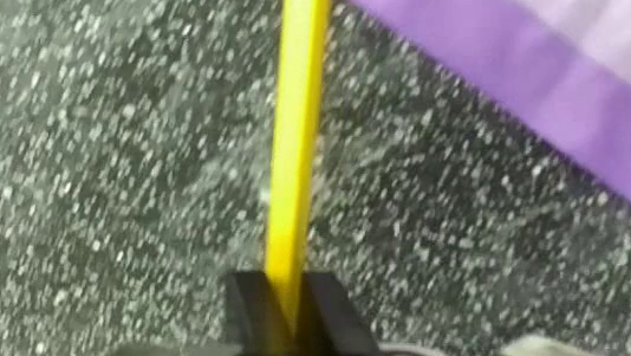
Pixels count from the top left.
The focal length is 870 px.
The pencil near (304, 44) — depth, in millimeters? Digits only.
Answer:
149
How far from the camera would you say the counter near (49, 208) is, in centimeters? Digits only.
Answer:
30.5
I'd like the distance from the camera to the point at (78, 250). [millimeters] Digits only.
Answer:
314
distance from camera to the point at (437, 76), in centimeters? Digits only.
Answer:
30.8
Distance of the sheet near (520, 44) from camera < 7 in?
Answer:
no
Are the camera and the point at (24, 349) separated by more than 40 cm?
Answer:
no
